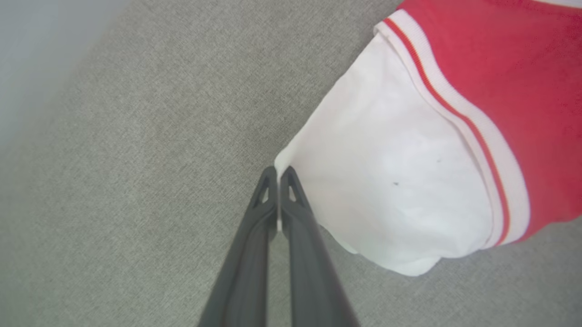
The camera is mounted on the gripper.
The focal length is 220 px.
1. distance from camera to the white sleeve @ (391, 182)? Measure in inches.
About 5.0 in from the camera.
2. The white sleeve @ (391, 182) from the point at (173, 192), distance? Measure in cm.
Around 14.4 cm, point to point.
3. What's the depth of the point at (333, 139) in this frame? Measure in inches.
Around 5.2 in.
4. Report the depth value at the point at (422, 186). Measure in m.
It's about 0.125 m away.
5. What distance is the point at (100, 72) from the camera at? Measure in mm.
Roughly 173 mm from the viewpoint.
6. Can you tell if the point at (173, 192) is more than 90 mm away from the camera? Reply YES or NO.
YES
